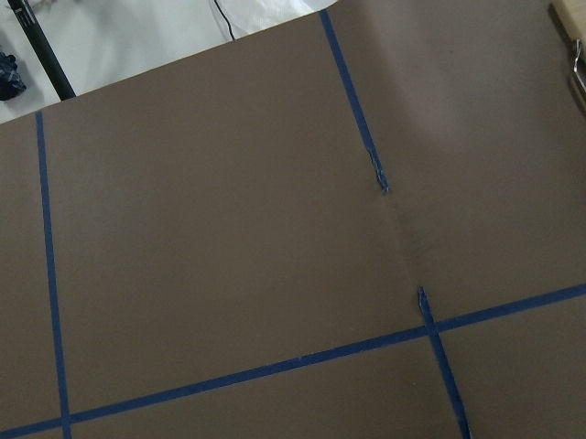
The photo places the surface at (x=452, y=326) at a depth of 41.2 cm.
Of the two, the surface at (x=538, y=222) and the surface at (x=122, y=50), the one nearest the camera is the surface at (x=538, y=222).
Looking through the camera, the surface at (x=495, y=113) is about 45.3 cm away.
